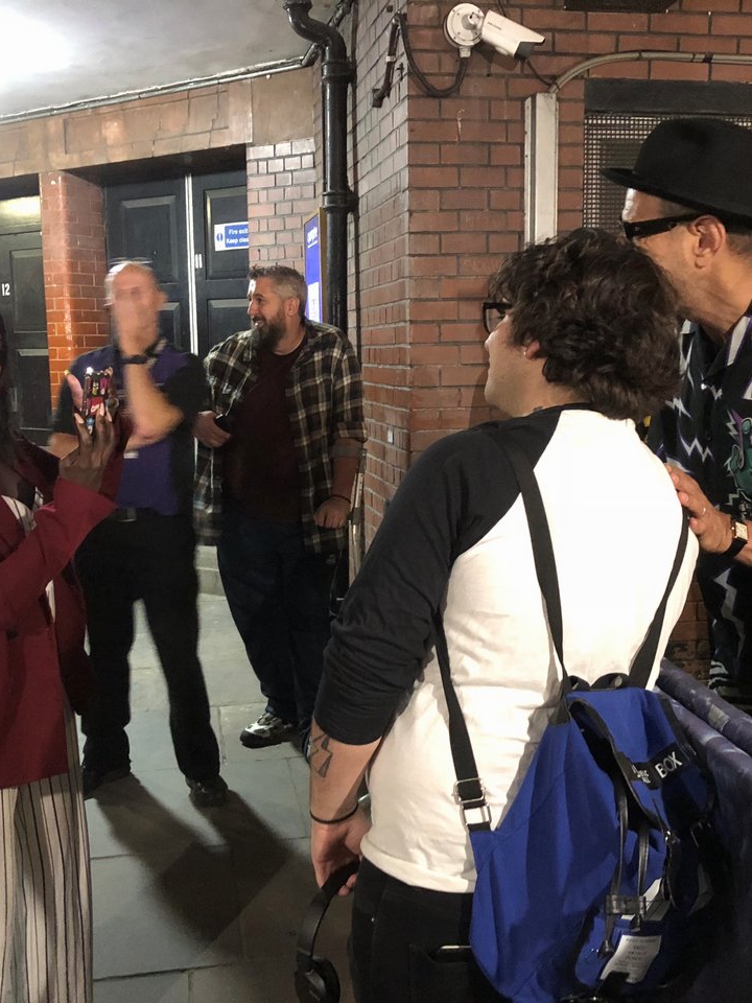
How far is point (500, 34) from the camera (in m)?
3.467
